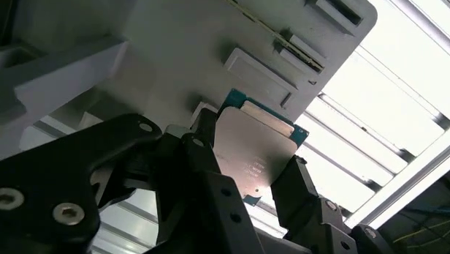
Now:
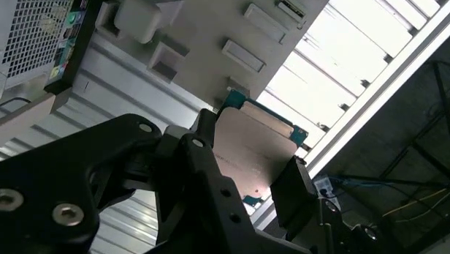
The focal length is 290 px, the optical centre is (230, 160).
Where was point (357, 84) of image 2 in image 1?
[395, 158]
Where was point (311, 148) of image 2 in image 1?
hidden
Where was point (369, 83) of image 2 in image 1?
[412, 157]
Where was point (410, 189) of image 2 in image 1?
[420, 218]
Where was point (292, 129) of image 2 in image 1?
moved
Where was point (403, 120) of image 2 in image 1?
hidden
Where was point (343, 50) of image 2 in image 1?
[378, 112]
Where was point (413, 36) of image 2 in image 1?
out of view
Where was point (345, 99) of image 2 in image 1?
[375, 177]
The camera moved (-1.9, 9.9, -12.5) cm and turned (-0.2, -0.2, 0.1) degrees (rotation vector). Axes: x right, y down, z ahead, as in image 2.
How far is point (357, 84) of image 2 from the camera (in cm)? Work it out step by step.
In image 1: (395, 158)
Lens distortion: small
Corrected for the turn = (395, 158) rotated by (0.2, 0.2, -0.1) degrees = (396, 157)
Disparity in y = 157 - 84 = 73 px
Pixels from centre = 157 - 160 = -3 px
Depth = (focal length · move down - pixels from centre · move ahead) / disparity = (290 · 9.9 - (-3) · (-12.5)) / 73 = (2871 - 37.5) / 73 = 2833.5 / 73 = 38.8 cm
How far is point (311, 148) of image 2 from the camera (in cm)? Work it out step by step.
In image 1: hidden, so can't triangulate
Estimated depth ≈ 43.9 cm
